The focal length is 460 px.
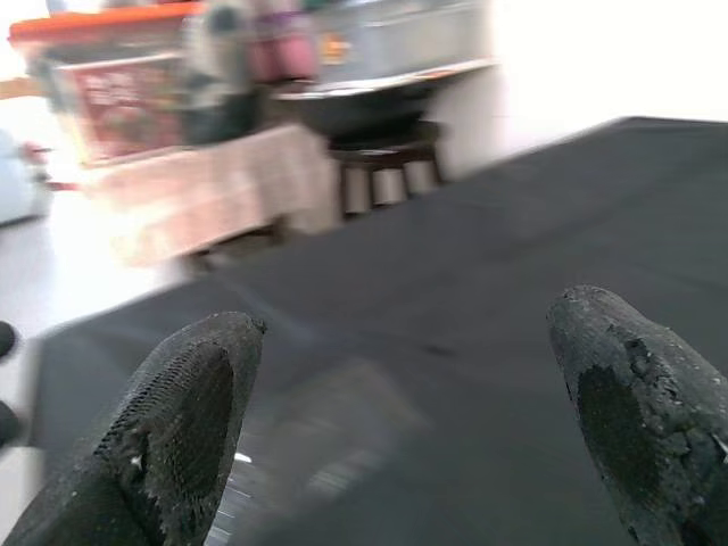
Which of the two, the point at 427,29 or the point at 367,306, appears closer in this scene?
the point at 367,306

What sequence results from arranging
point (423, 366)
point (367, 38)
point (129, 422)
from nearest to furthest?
point (129, 422)
point (423, 366)
point (367, 38)

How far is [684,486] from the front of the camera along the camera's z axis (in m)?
0.062

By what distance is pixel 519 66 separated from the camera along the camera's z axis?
31.79 inches

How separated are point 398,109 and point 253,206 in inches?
16.15

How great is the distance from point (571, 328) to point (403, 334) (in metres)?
0.221

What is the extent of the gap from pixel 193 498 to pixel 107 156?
101.3 centimetres

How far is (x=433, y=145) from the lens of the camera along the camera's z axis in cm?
86.4

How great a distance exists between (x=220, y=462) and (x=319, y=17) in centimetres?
88.6

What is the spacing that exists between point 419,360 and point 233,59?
90.6cm

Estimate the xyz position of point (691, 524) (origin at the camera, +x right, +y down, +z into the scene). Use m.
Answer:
(0.042, 0.033, 0.062)

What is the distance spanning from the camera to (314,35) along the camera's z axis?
85.7 cm

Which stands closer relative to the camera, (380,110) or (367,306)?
(367,306)

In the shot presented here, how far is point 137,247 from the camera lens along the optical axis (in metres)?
0.961

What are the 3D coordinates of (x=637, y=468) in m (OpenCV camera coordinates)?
(0.041, 0.030, 0.070)

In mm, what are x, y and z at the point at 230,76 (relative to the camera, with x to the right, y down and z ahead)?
(-291, -410, 971)

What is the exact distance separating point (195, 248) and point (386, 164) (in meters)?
0.468

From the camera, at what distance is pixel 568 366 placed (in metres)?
0.089

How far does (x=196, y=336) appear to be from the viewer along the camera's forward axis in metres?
0.079

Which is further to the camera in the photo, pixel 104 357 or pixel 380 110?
pixel 380 110

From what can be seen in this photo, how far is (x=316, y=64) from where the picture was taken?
893mm

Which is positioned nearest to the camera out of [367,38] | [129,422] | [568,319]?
[129,422]

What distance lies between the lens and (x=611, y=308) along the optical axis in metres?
0.082
